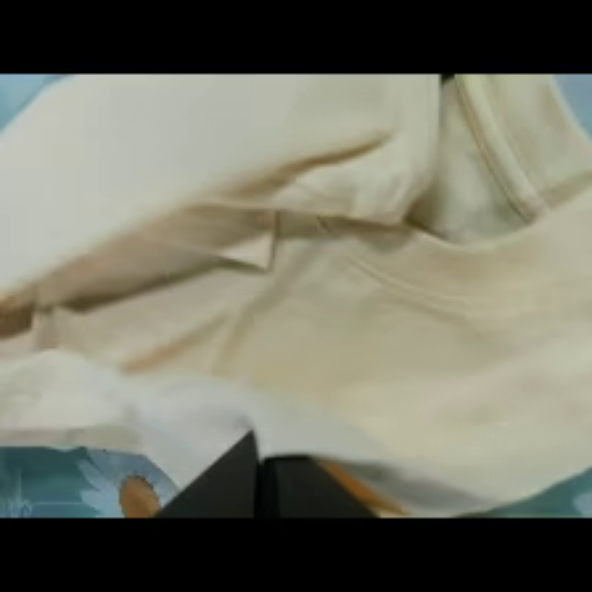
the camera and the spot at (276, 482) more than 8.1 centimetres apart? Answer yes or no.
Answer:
Yes
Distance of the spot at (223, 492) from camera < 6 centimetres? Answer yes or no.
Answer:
No
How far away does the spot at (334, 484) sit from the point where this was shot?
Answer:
Depth: 14.9 centimetres.
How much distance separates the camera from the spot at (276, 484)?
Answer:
I'd say 15.7 centimetres.
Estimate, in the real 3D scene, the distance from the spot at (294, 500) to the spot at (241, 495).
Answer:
Close to 1.2 centimetres.
